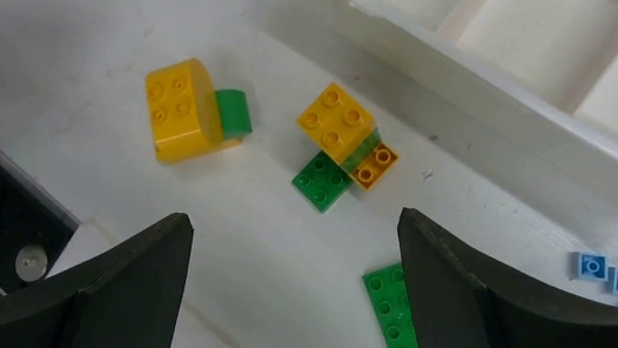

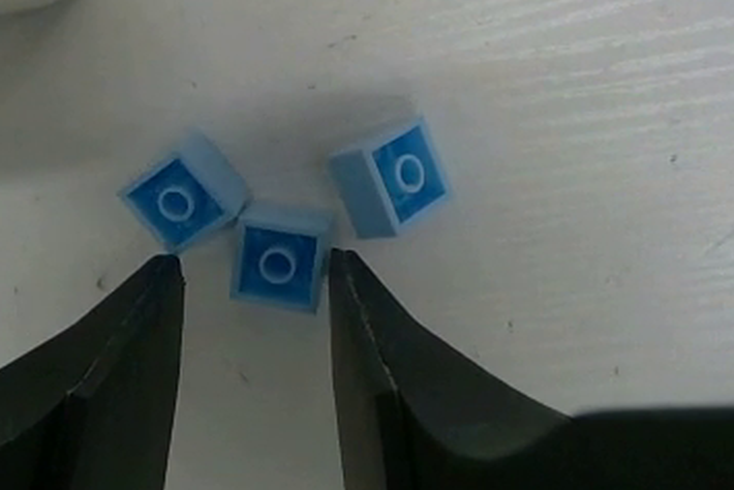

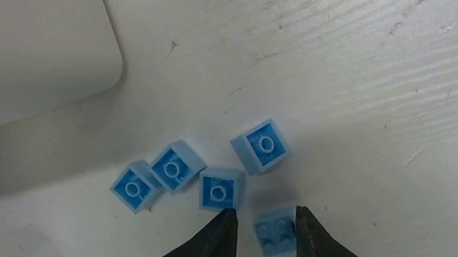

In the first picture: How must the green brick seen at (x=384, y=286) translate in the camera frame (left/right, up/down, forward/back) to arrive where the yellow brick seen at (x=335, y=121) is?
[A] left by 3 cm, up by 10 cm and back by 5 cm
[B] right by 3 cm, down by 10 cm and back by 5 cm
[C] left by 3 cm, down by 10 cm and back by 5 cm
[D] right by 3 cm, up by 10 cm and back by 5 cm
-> [A]
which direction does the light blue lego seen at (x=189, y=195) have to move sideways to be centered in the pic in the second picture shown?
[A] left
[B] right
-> [B]
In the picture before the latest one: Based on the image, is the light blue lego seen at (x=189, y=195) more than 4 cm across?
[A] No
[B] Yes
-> [A]
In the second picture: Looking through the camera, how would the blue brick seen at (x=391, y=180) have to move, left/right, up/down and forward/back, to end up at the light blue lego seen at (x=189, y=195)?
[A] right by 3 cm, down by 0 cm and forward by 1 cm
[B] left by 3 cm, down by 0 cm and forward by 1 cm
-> [B]
